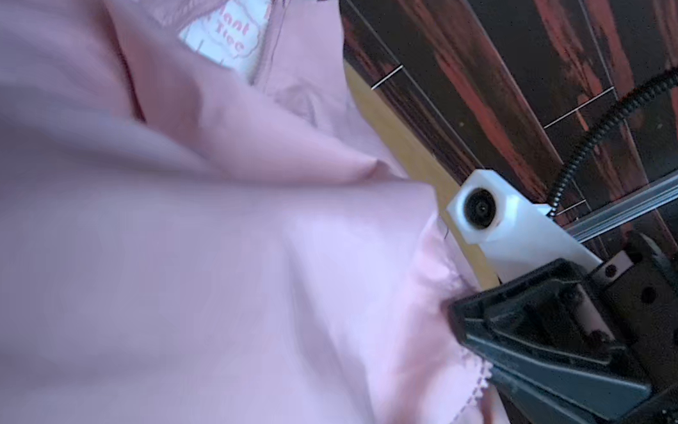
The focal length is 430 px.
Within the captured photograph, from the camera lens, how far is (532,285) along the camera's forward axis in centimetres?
16.6

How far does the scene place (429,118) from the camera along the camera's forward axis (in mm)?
655

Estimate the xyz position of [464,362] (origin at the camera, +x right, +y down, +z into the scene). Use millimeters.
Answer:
(47, 52, 150)

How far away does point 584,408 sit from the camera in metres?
0.150

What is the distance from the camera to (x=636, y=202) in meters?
0.760

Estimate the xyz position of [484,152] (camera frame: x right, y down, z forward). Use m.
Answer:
(0.248, -0.091, 0.702)

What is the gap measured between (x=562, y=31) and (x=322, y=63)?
37.2 cm

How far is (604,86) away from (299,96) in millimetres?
501

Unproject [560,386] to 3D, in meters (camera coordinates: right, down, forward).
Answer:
(0.083, 0.061, 0.147)

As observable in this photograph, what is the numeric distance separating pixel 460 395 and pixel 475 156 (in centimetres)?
61.0

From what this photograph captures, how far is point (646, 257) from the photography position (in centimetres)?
16.8

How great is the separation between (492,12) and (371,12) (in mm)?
150

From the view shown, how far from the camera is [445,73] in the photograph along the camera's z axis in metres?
0.601

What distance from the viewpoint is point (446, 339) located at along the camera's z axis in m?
0.152

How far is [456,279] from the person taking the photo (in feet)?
0.536

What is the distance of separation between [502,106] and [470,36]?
0.123 metres

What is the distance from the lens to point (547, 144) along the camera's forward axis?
0.683 metres
